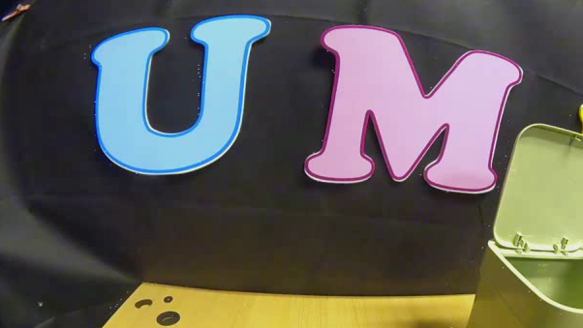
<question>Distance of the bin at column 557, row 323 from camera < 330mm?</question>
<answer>yes</answer>
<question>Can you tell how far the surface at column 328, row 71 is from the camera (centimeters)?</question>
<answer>about 48cm</answer>
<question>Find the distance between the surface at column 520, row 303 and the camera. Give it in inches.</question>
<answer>about 9in</answer>
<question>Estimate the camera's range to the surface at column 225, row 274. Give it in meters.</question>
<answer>about 0.60m</answer>
